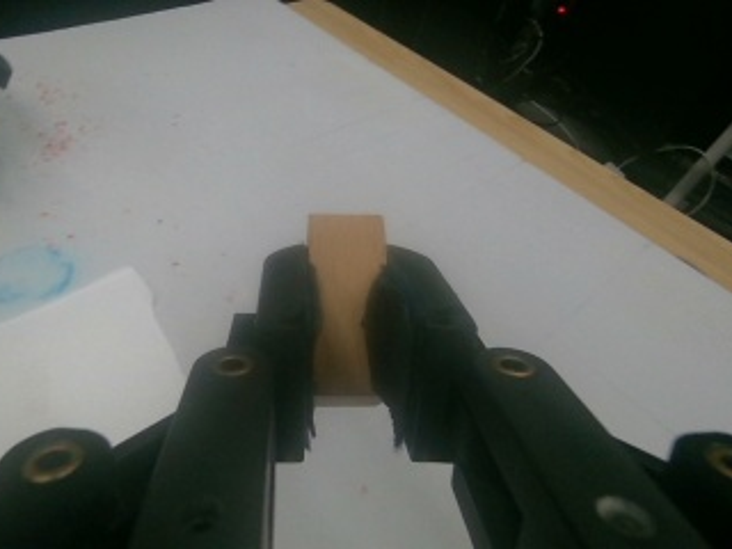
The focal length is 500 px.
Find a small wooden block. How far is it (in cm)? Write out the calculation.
Position in the image: (346, 300)
Edge pixels: (347, 216), (347, 406)
Span in the image = 406 - 216 = 190 px
True span ≈ 3.8 cm
Distance = focal length · true span / span in the image = 500 · 3.8 / 190 = 10.0 cm
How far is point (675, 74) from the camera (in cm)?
139.1
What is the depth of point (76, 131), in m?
0.392
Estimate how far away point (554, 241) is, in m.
0.369
